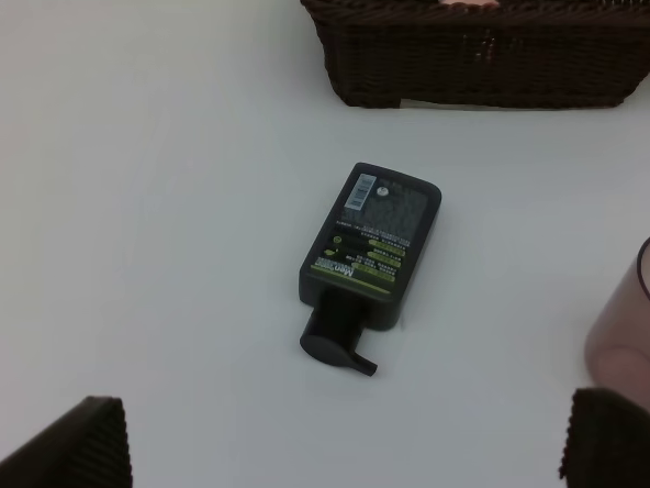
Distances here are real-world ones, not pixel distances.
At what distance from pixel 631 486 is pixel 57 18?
0.607 metres

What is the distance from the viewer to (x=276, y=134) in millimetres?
515

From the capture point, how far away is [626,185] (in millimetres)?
494

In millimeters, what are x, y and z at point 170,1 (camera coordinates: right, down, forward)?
(-138, -217, 607)

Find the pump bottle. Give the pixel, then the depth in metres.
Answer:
(374, 246), 0.409 metres

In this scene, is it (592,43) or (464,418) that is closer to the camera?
(464,418)

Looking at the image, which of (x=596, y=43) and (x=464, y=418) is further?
(x=596, y=43)

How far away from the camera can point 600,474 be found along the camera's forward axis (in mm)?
108

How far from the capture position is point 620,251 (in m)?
0.457

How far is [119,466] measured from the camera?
117 millimetres

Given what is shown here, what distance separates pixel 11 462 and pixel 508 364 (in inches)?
13.72

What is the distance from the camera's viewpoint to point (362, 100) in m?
0.527

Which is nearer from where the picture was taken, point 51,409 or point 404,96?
point 51,409

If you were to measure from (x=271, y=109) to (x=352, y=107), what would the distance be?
0.065 m

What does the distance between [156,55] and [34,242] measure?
0.201m

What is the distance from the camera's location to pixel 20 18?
58.5 centimetres

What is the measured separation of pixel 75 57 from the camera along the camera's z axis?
0.558 m

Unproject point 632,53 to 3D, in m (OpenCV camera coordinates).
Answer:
(0.222, -0.137, 0.485)
